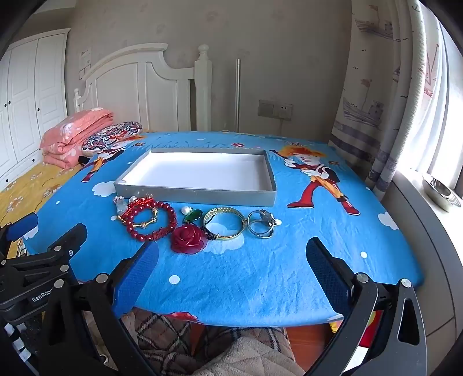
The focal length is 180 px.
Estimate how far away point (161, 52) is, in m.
0.779
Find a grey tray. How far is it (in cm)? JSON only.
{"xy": [217, 176], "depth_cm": 36.5}
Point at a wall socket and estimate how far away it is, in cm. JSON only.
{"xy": [269, 108], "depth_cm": 85.8}
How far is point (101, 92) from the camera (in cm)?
101.0
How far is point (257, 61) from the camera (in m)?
0.735
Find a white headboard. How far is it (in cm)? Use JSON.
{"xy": [132, 82], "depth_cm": 91.4}
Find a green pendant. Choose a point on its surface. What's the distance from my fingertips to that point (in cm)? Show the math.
Where the fingertips would meet: at (234, 240), depth ≈ 12.9 cm
Green pendant: at (195, 214), depth ≈ 26.9 cm
Forward = object depth - fingertip depth = 26.9 - 12.9 = 14.0 cm
Right of the fingertips ≈ -5.9 cm
Down from the fingertips ≈ 0.0 cm
Distance = √(forward² + right² + down²) = √(14.0² + (-5.9)² + 0.0²) = 15.2 cm
